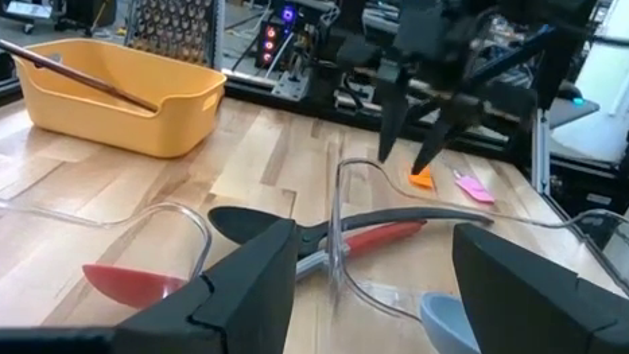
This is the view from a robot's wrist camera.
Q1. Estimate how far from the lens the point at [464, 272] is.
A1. 9.9 centimeters.

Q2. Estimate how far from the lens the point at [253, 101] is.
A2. 74.7 centimeters.

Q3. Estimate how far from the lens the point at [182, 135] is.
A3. 50.9 centimeters.

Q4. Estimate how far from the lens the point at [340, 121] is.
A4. 76.0 centimeters.

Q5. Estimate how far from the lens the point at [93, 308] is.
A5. 30.4 centimeters.

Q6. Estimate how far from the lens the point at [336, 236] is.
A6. 42.1 centimeters.

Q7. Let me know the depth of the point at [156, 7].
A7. 65.9 centimeters.

